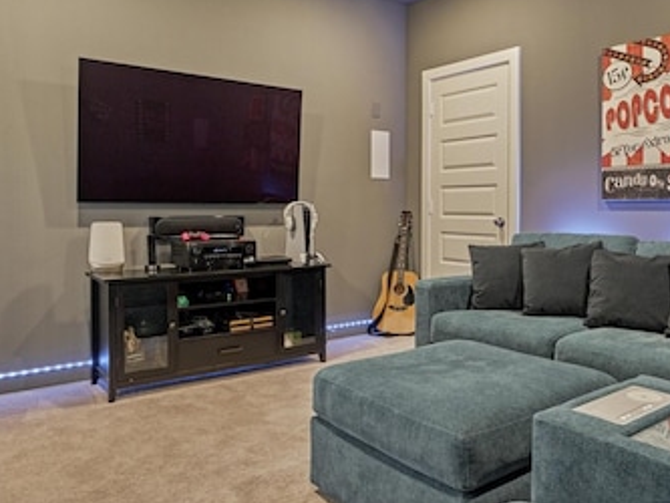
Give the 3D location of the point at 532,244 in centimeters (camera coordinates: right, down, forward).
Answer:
(123, -5, 368)

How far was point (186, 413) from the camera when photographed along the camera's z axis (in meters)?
3.23

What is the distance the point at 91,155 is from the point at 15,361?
1255 millimetres

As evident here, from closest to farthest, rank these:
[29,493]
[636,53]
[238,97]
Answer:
[29,493] → [636,53] → [238,97]

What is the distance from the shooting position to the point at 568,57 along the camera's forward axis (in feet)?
12.7

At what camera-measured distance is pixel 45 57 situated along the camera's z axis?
373cm

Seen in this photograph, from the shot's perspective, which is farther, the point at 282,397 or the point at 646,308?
the point at 282,397

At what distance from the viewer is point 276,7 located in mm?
4507

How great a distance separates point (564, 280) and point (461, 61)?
2225mm

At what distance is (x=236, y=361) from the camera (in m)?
3.91

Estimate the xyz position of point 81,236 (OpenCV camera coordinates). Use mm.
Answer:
(-1517, -101, 3890)

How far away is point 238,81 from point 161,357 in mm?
1930

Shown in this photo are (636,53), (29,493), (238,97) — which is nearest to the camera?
(29,493)

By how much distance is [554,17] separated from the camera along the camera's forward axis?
3926mm

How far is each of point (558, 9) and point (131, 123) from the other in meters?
2.86

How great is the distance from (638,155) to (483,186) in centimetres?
127

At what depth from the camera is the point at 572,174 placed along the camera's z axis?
387cm

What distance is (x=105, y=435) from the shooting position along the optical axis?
9.72ft

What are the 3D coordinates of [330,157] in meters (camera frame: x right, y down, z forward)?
(-0.01, -0.75, 4.84)

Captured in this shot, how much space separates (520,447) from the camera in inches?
68.3

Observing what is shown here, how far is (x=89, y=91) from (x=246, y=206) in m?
1.25

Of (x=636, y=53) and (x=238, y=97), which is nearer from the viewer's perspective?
(x=636, y=53)

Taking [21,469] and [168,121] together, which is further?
[168,121]
